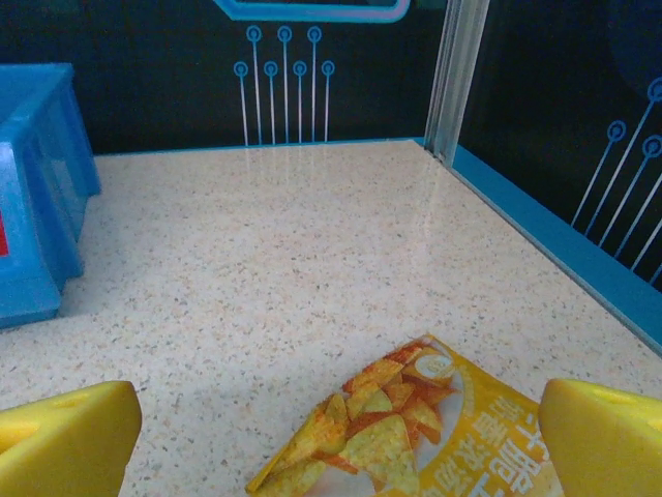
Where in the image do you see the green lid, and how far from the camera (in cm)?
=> This photo doesn't show any green lid.
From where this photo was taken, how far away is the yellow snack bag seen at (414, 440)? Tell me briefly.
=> Roughly 17.3 cm.
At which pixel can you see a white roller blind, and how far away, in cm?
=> I can't see the white roller blind here.
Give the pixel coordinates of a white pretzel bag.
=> I don't see any white pretzel bag in this image.
